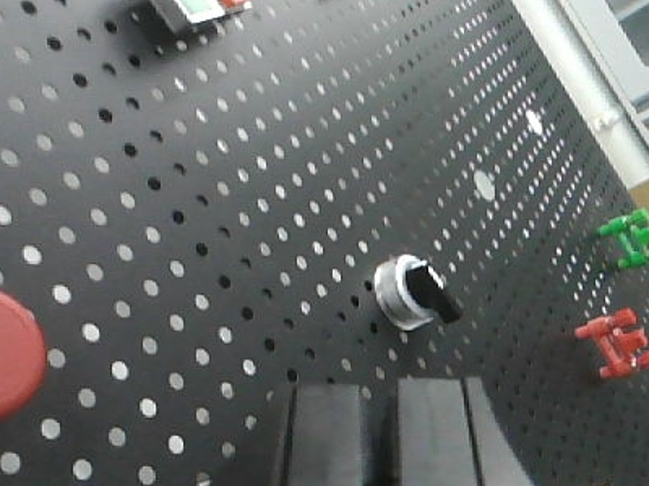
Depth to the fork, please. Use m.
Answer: not in frame
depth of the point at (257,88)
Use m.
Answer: 0.403 metres
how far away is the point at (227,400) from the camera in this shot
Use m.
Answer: 0.310 metres
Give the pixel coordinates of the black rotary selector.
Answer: (414,292)
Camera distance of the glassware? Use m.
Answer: no glassware visible
